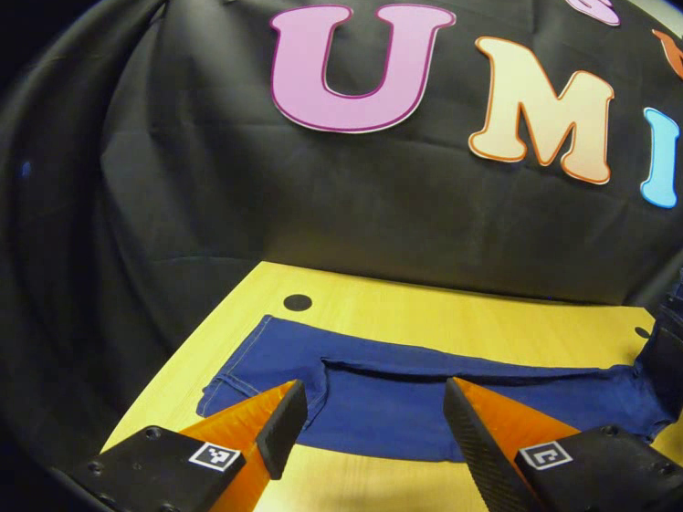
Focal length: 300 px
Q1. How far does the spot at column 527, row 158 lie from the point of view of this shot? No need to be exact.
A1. Around 420 mm.

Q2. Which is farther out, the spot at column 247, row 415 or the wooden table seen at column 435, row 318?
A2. The wooden table seen at column 435, row 318.

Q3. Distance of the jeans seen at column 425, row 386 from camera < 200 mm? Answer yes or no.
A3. No.

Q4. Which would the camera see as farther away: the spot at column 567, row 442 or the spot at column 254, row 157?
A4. The spot at column 254, row 157.

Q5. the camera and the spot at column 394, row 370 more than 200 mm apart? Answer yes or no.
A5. Yes.

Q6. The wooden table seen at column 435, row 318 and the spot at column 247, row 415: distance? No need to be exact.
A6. Around 458 mm.

